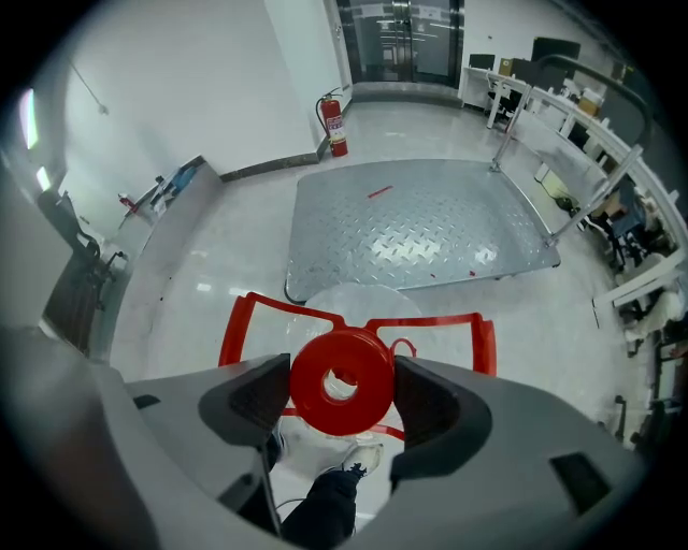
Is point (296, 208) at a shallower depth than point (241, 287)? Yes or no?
Yes
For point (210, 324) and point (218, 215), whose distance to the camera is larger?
Point (218, 215)
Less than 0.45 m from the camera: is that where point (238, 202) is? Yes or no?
No
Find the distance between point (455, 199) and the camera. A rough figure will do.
0.50 m
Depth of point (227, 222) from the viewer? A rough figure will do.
1.00 m
